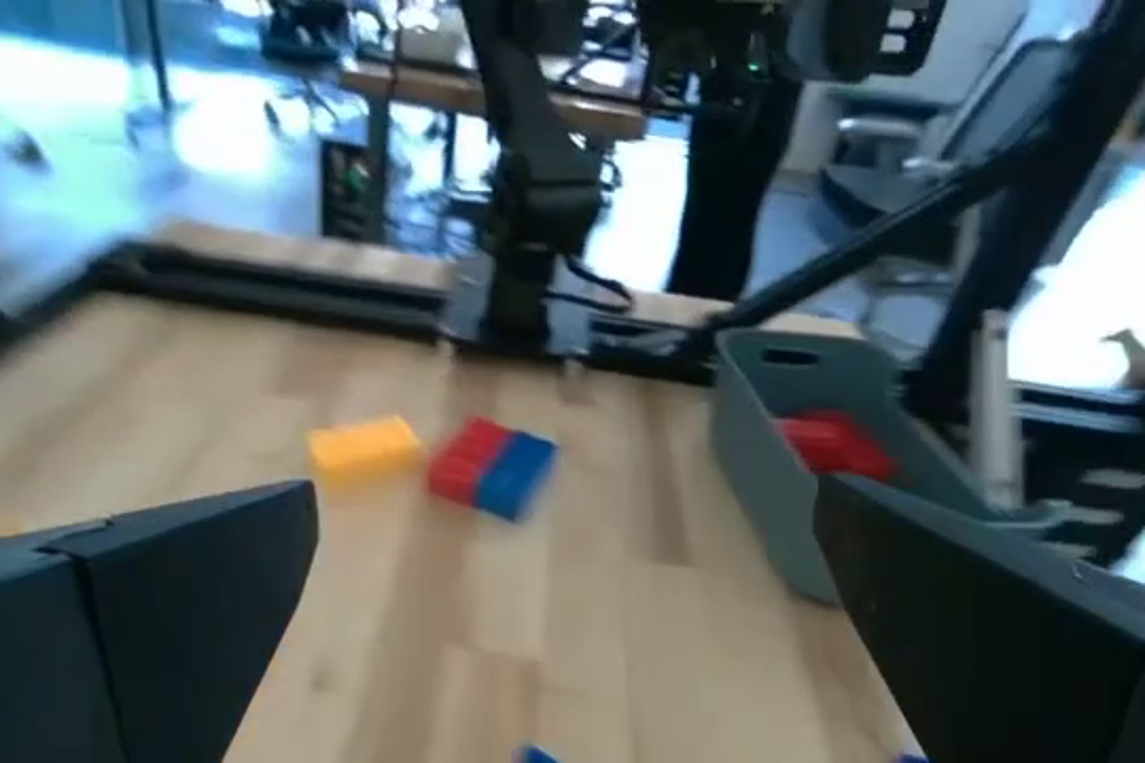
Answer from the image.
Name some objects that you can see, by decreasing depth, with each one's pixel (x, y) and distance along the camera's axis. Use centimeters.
- office chair: [851, 196], 221.2 cm
- gray plastic bin: [762, 376], 51.3 cm
- red block: [825, 441], 47.8 cm
- yellow block: [386, 446], 43.2 cm
- red block: [454, 473], 41.9 cm
- blue block: [507, 488], 41.3 cm

